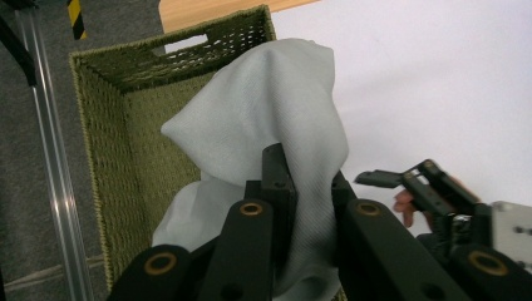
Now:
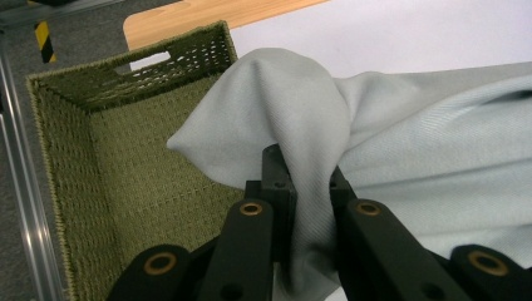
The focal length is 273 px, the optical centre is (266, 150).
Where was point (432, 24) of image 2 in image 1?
[483, 17]
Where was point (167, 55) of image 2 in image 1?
[204, 38]
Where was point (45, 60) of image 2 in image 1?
[76, 37]
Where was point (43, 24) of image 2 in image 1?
[75, 0]
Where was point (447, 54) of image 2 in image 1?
[496, 50]
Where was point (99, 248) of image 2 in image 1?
[130, 226]
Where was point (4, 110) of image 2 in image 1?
[37, 84]
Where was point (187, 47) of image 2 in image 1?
[225, 30]
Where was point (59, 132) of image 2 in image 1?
[97, 110]
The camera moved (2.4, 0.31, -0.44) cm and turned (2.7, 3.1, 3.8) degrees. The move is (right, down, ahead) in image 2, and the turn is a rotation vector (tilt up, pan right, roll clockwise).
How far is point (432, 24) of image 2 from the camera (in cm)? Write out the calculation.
In image 1: (483, 17)
Lens distortion: small
With the camera's turn undone = (483, 17) rotated by (-2.7, -3.1, -3.8) degrees = (447, 25)
Shift in x = 447 − 432 = 15 px
Pixels from centre = 447 − 266 = 181 px
Depth = (focal length × move right − pixels from centre × move ahead) ÷ shift = (273 × 2.4 − 181 × (-0.44)) ÷ 15 = (655.2 − (-79.64)) ÷ 15 = 734.84 ÷ 15 = 49.0 cm
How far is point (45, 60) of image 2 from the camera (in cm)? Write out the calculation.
In image 1: (76, 37)
Lens distortion: small
With the camera's turn undone = (76, 37) rotated by (-2.7, -3.1, -3.8) degrees = (50, 61)
Shift in x = 50 − 45 = 5 px, too small to triangulate
Depth by eye ≈ 118.1 cm
